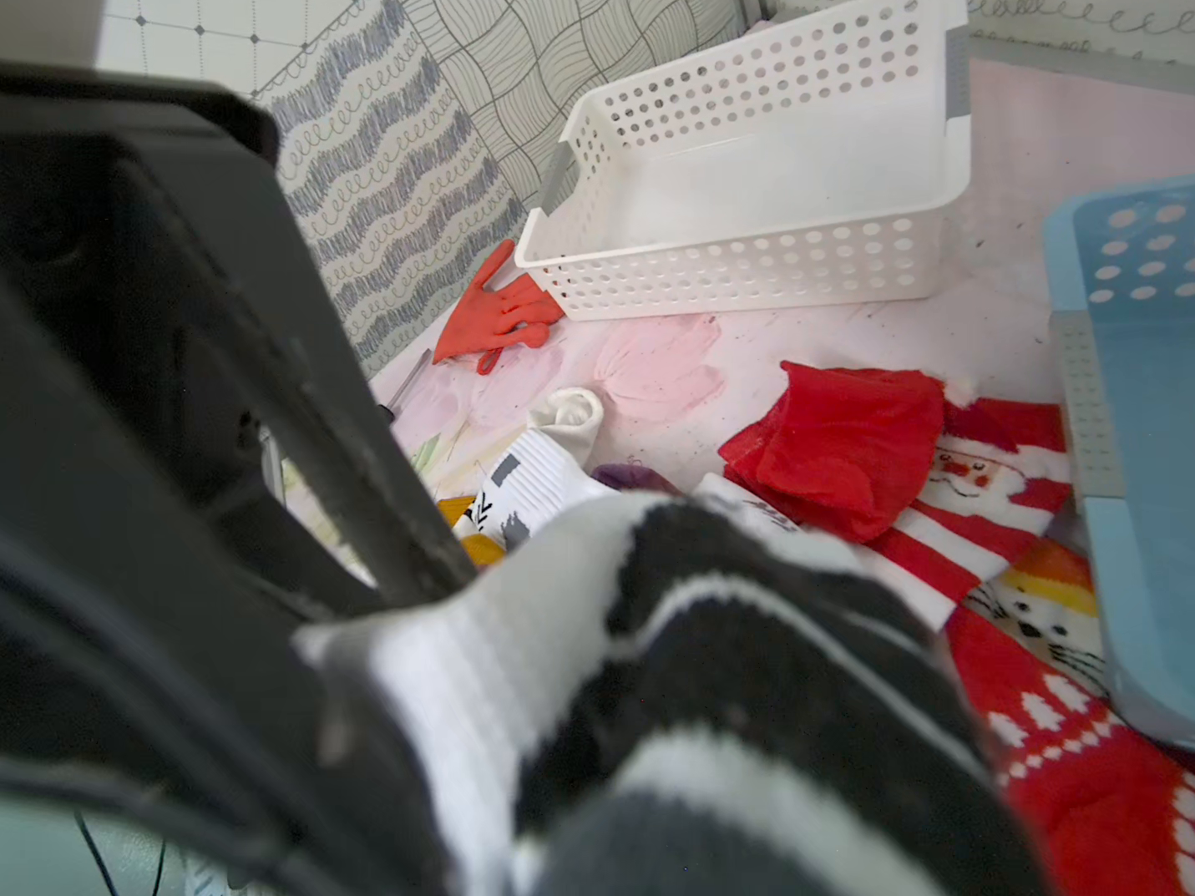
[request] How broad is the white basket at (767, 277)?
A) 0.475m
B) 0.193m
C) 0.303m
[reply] C) 0.303m
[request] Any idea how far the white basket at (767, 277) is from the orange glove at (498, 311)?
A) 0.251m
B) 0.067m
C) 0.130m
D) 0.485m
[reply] A) 0.251m
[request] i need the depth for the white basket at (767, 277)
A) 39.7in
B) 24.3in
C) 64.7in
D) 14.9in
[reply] D) 14.9in
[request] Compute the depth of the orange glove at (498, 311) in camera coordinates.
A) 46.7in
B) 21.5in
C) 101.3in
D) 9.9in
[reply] B) 21.5in
